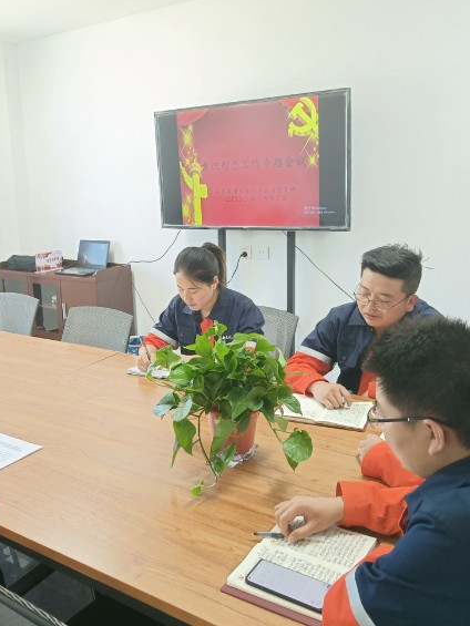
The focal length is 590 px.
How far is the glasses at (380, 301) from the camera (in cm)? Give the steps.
Endpoints: (355, 293), (405, 299)
Actual size ≈ 16.0 cm
Size in pixels = √((405 - 355)² + (299 - 293)²) = 50 px
Distance from the camera = focal length · actual size / size in pixels = 590 · 16.0 / 50 = 188.8 cm
